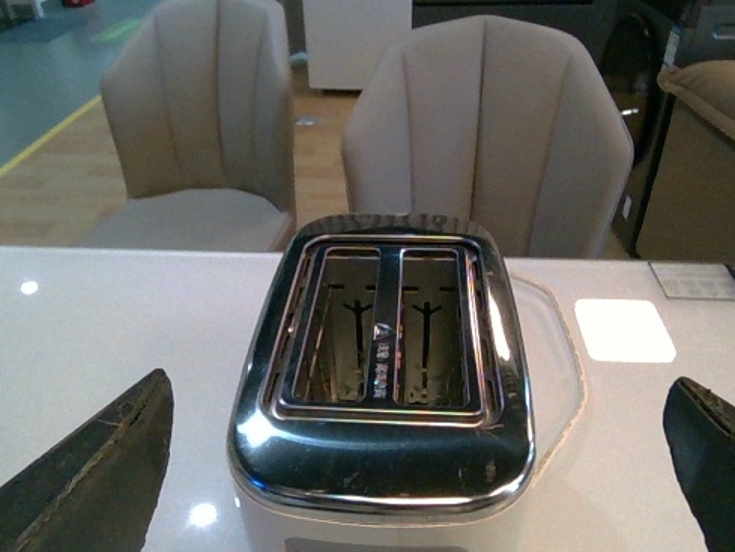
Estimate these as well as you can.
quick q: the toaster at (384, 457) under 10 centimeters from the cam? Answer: no
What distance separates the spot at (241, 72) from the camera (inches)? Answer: Looks like 53.5 inches.
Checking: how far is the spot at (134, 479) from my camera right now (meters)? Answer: That's 0.086 meters.
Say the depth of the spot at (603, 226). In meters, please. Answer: It's 1.047 meters away.
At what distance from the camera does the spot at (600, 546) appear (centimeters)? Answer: It's 43.8 centimeters away.
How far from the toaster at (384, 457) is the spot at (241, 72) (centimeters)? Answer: 125.1 centimeters
